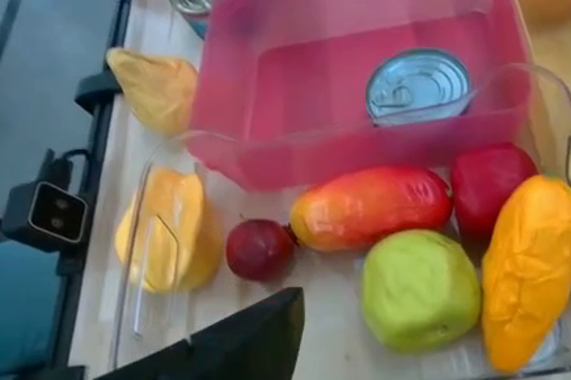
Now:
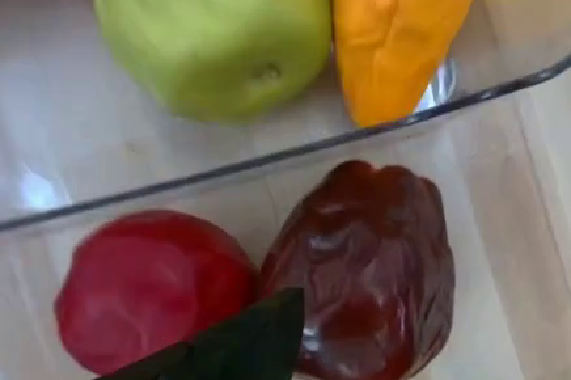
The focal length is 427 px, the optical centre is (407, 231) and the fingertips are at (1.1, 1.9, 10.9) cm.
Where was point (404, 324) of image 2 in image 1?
out of view
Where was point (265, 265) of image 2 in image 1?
out of view
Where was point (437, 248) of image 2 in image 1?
out of view
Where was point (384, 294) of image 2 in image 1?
out of view
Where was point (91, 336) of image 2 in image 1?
out of view
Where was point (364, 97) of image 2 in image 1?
[497, 348]
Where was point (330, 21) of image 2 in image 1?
[480, 303]
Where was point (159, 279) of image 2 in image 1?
out of view
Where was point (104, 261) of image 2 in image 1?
out of view
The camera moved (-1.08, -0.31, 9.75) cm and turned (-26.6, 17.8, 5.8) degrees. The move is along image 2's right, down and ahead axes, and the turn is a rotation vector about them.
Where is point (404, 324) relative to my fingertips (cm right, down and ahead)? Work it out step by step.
In image 1: out of view, so can't triangulate
Estimated depth ≈ 13.6 cm
Right of the camera = (x - centre x) * depth / focal length = (404 - 407) * 13.6 / 427 = -0.1 cm
Down from the camera = (y - centre y) * depth / focal length = (324 - 231) * 13.6 / 427 = 3.0 cm
Offset = (right, down, depth) - fingertips = (-0.1, 3.0, 13.6) - (1.1, 1.9, 10.9) = (-1.2, 1.1, 2.7) cm
Between the fingers? no
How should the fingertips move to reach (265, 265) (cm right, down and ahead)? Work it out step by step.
In image 1: out of view, so can't triangulate
Estimated depth ≈ 14.9 cm
Right of the camera = (x - centre x) * depth / focal length = (265 - 407) * 14.9 / 427 = -5.0 cm
Down from the camera = (y - centre y) * depth / focal length = (265 - 231) * 14.9 / 427 = 1.2 cm
Offset = (right, down, depth) - fingertips = (-5.0, 1.2, 14.9) - (1.1, 1.9, 10.9) = (-6.1, -0.7, 4.0) cm
Between the fingers? no
